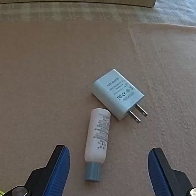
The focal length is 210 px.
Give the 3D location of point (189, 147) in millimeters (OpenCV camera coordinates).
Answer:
(108, 59, 231)

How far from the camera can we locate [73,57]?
266mm

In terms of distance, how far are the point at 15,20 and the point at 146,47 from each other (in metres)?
0.199

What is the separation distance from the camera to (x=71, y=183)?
7.41 inches

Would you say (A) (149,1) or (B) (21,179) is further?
(A) (149,1)

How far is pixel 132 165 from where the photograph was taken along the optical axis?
0.685 ft

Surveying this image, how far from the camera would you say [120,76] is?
236 mm

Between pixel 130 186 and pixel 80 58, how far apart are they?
164 mm

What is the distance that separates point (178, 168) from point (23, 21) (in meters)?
0.285

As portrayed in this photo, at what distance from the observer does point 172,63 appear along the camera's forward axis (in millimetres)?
297

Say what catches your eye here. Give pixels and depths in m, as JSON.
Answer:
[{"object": "white plastic charger plug", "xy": [117, 94], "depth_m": 0.223}]

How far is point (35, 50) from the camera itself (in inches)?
10.29

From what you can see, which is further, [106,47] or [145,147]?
[106,47]

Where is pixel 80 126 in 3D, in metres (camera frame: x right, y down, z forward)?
(-0.018, 0.030, 0.220)

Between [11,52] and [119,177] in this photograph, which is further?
[11,52]

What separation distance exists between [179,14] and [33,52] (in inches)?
11.68

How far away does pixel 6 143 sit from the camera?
0.195 metres

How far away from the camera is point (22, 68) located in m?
0.244
